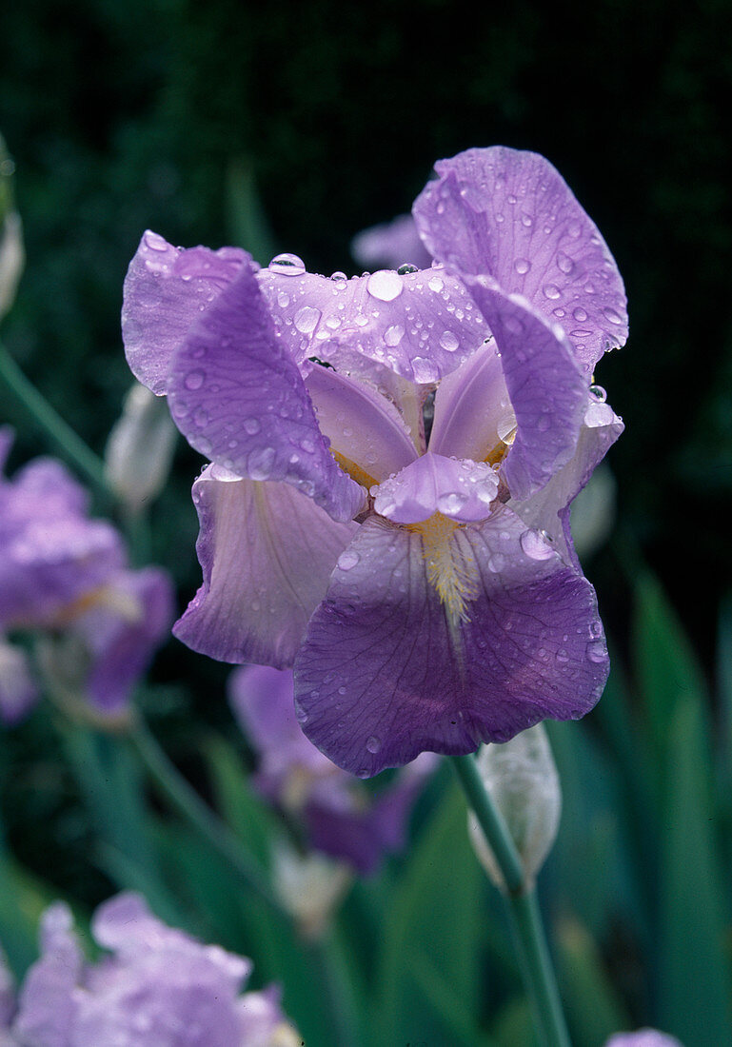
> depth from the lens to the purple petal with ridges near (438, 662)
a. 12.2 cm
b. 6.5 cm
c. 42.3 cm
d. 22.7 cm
d. 22.7 cm
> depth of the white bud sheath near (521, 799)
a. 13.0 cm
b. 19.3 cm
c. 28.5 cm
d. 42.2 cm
c. 28.5 cm
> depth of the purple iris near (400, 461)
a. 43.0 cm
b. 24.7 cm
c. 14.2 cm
b. 24.7 cm
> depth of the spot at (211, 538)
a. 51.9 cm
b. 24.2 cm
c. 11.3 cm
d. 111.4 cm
b. 24.2 cm
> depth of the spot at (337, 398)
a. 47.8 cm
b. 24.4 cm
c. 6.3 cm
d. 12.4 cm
b. 24.4 cm
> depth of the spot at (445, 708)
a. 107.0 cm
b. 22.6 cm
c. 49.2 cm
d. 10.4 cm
b. 22.6 cm
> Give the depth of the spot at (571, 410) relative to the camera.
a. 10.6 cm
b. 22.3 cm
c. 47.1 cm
b. 22.3 cm
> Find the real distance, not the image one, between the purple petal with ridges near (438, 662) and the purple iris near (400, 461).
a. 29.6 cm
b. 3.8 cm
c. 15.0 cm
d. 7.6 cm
b. 3.8 cm
